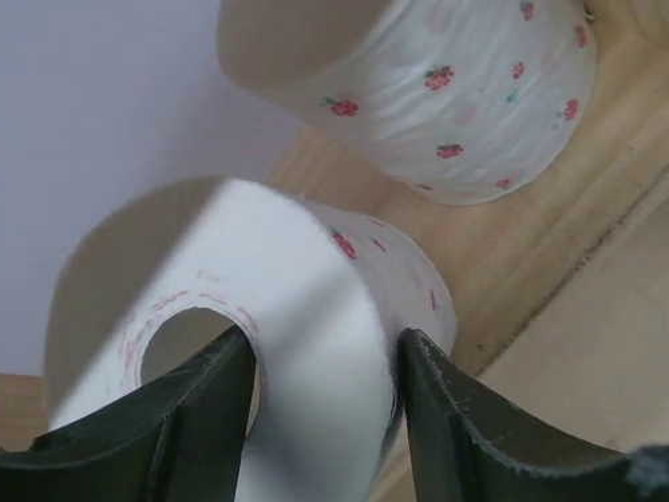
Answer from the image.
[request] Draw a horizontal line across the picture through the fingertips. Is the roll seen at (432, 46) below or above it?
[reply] above
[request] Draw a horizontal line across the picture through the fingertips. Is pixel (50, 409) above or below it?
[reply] below
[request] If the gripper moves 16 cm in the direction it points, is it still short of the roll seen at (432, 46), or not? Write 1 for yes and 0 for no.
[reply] 0
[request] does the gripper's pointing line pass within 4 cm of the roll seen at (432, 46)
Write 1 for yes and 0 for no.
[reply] 0
